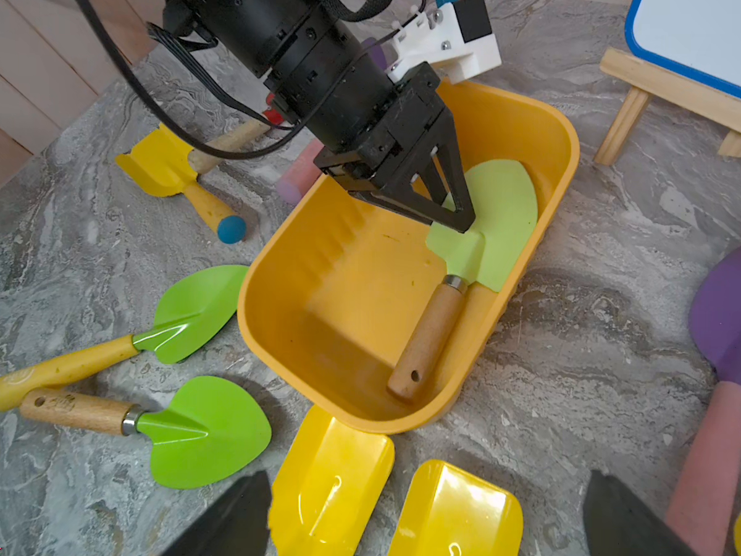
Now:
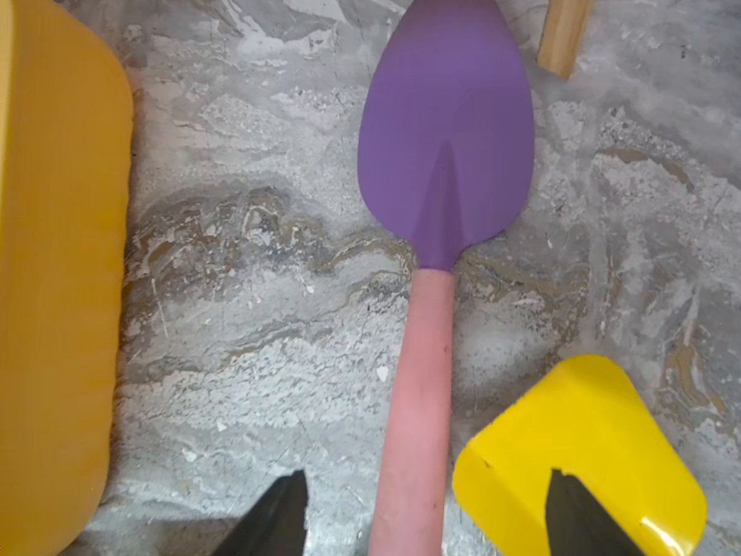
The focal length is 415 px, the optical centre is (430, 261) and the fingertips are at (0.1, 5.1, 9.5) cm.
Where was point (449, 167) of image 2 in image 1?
out of view
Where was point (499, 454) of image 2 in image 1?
out of view
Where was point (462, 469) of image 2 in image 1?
[740, 525]
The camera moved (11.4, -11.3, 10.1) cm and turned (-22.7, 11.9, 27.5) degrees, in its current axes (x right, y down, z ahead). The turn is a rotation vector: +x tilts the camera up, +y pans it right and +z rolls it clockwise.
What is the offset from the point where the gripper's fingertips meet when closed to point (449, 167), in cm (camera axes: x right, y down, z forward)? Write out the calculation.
Match in image 1: out of view, so can't triangulate
Depth ≈ 17.2 cm
Right of the camera ≈ 0.8 cm
Down from the camera ≈ -3.6 cm
Offset = (right, down, depth) - fingertips = (0.8, -3.6, 17.2) - (0.1, 5.1, 9.5) = (0.7, -8.7, 7.7) cm
Between the fingers? no
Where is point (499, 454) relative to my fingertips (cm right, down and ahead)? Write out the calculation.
Match in image 1: out of view, so can't triangulate
Depth ≈ 15.6 cm
Right of the camera ≈ 2.6 cm
Down from the camera ≈ 6.8 cm
Offset = (right, down, depth) - fingertips = (2.6, 6.8, 15.6) - (0.1, 5.1, 9.5) = (2.5, 1.7, 6.1) cm
Between the fingers? no
